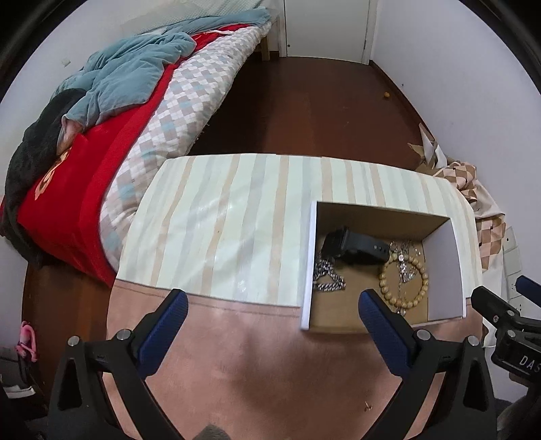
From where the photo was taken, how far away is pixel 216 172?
30.4 cm

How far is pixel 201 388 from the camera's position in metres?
0.178

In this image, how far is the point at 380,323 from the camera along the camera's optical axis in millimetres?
80

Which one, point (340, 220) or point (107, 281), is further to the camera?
point (107, 281)

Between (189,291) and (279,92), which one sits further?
(279,92)

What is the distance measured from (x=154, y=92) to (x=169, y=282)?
1.589ft

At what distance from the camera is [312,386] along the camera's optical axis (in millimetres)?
177

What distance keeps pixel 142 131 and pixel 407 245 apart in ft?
1.703

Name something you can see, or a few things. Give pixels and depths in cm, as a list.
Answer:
- box [443, 271]: 18.1 cm
- worktop [220, 237]: 25.7 cm

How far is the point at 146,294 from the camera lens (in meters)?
0.227

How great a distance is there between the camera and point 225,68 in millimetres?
519

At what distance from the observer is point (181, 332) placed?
208mm

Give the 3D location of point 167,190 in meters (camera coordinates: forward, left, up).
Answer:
(0.297, 0.168, 0.062)

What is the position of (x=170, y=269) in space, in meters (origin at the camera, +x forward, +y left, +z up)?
(0.242, 0.131, -0.051)

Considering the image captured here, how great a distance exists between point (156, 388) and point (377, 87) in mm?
1991

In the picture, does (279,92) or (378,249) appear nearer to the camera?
(378,249)

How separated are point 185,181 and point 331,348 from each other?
0.307 metres

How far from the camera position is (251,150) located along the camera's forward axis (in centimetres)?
92.5
